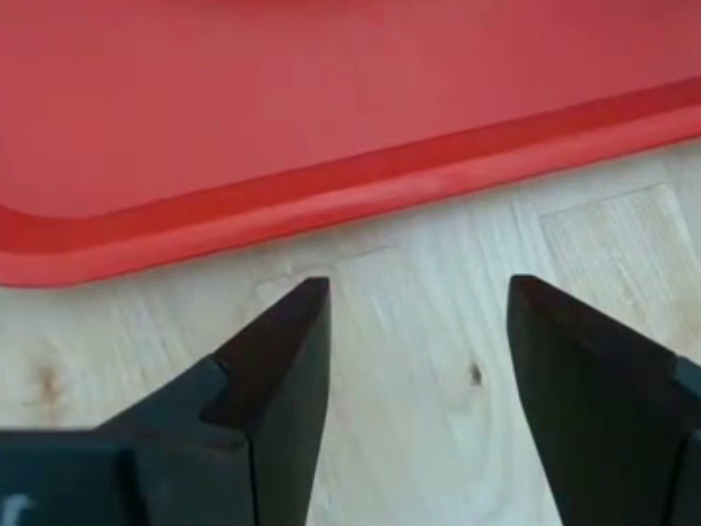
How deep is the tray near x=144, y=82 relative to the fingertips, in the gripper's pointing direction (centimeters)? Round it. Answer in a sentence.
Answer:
The remaining forward travel before the fingers are even with the tray near x=144, y=82 is 10 cm.
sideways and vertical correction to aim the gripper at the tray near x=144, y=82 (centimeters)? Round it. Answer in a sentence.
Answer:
The gripper is lined up with the tray near x=144, y=82 once it moves 8 cm left and 2 cm up.
